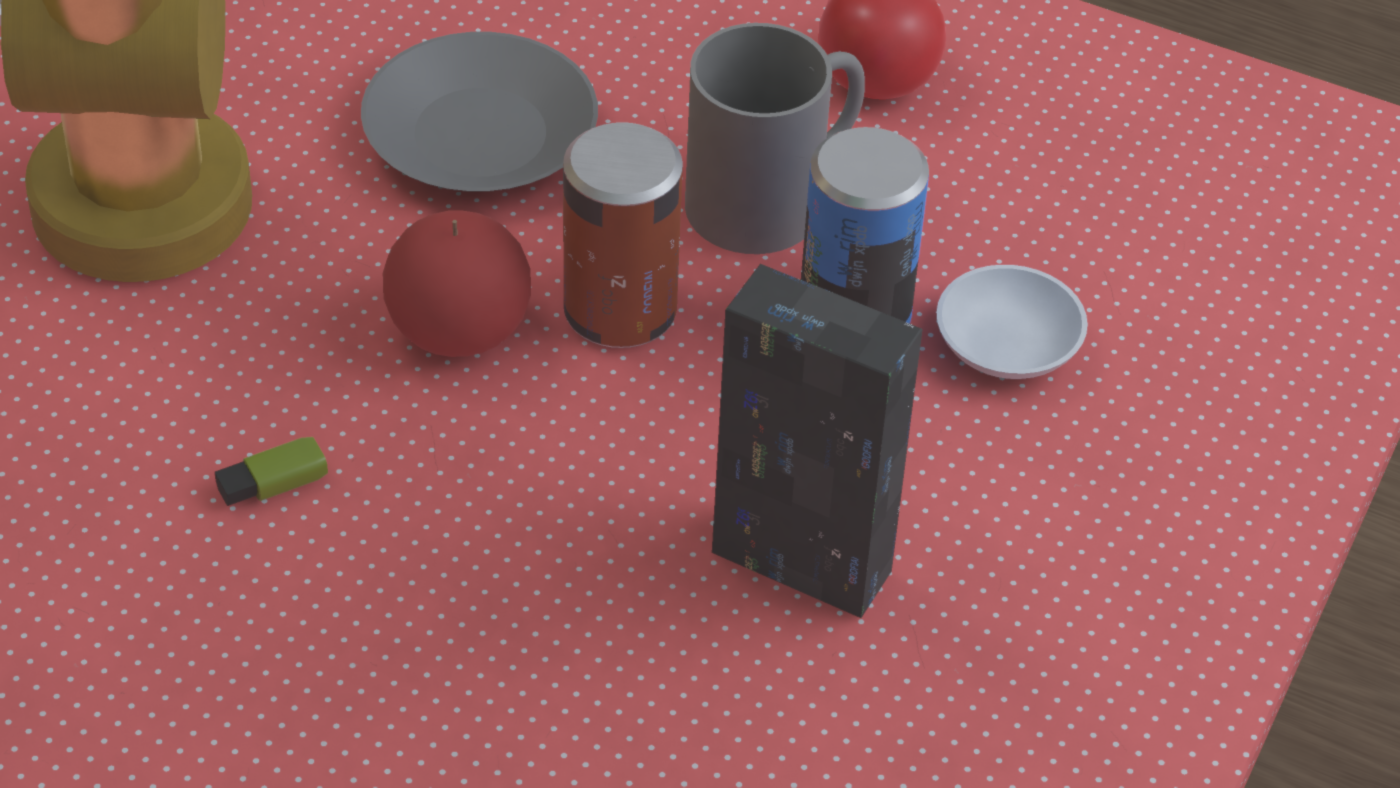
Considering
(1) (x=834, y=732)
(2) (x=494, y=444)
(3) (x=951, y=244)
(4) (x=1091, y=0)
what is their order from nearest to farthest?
(1) (x=834, y=732), (2) (x=494, y=444), (3) (x=951, y=244), (4) (x=1091, y=0)

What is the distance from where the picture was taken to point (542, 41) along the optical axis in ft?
6.228

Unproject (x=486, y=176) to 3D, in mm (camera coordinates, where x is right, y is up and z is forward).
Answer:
(-129, 132, 1807)

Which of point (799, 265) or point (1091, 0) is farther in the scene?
point (1091, 0)

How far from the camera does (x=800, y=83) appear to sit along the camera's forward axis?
69.57 inches

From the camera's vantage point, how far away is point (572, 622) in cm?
158.4

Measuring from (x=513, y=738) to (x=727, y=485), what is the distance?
0.174 m

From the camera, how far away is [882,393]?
1.462 metres

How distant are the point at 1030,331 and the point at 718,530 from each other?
250mm

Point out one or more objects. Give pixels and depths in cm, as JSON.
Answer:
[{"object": "plate", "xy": [478, 110], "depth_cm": 184.7}, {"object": "mug", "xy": [759, 151], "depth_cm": 171.4}]

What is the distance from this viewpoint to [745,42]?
175.5 centimetres

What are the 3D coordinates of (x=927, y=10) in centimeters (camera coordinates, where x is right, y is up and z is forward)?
(13.9, 23.5, 183.1)

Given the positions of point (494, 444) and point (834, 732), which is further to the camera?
point (494, 444)

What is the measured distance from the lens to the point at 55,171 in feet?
5.751

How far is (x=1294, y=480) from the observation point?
5.473 feet

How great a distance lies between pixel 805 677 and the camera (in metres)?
1.564

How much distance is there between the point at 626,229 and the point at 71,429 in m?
0.329

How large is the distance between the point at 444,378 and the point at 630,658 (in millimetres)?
225
